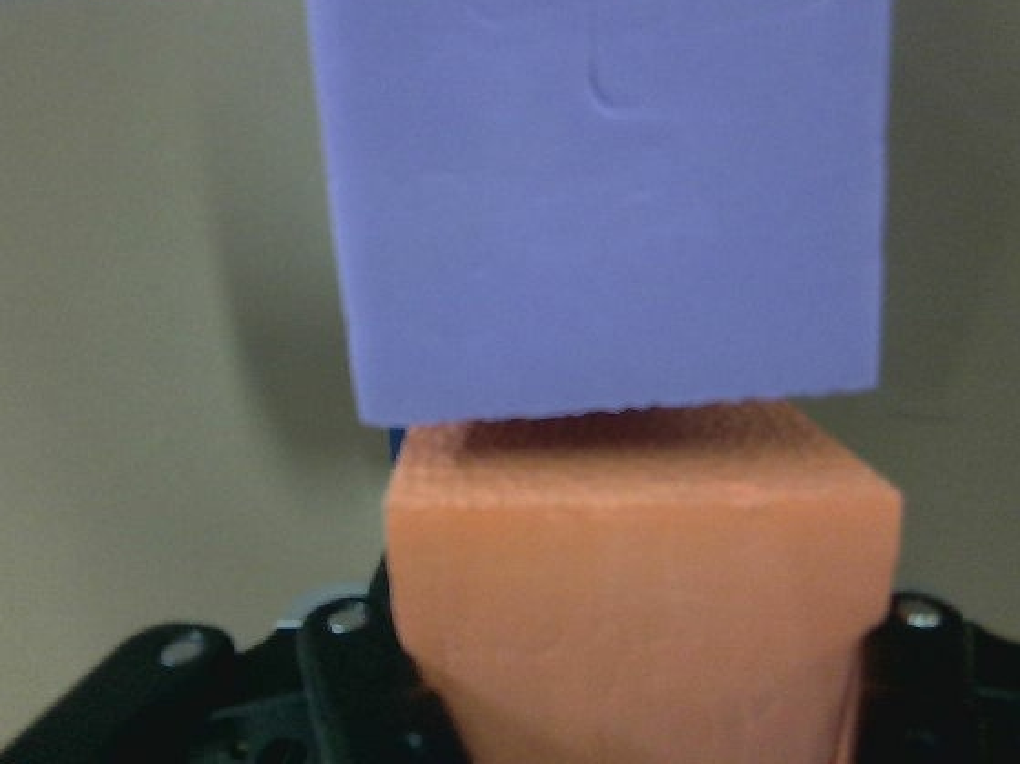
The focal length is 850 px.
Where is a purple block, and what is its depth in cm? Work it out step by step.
Position in the image: (604, 99)
Endpoints: (327, 156), (884, 156)
Size in the image = 884 - 327 = 557 px
Physical size ≈ 5.8 cm
Depth = focal length · physical size / size in the image = 850 · 5.8 / 557 = 8.9 cm
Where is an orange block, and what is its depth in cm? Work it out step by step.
Position in the image: (637, 586)
Endpoints: (391, 583), (891, 583)
Size in the image = 891 - 391 = 500 px
Physical size ≈ 5.9 cm
Depth = focal length · physical size / size in the image = 850 · 5.9 / 500 = 10.0 cm
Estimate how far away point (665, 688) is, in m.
0.103
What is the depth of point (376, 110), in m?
0.087
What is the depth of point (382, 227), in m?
0.090
